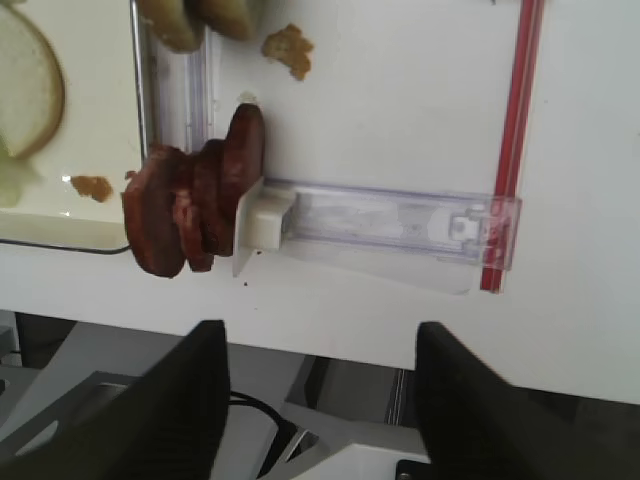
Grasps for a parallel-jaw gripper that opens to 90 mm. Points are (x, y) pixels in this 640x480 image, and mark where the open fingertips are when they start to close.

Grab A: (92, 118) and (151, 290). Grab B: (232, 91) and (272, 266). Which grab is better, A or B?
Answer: B

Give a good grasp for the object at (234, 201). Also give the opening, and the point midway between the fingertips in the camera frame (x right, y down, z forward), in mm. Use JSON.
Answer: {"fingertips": [[133, 152], [291, 260]], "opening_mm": 90, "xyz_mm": [-52, -8, 232]}

